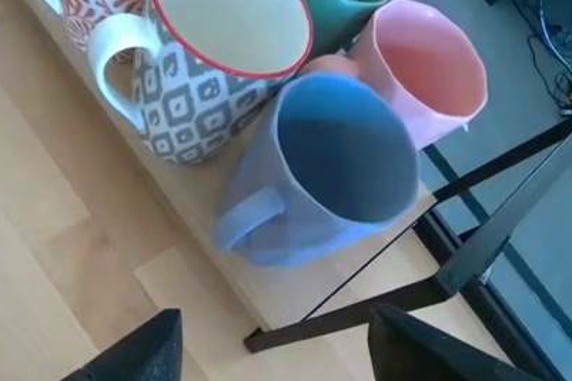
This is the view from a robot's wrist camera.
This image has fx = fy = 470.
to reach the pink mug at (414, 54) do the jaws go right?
Yes

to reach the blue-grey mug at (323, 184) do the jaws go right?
Yes

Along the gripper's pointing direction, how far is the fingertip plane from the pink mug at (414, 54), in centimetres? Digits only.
24.4

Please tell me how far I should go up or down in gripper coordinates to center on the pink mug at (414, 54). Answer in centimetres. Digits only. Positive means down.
-7.3

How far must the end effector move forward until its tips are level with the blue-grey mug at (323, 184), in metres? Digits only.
0.192

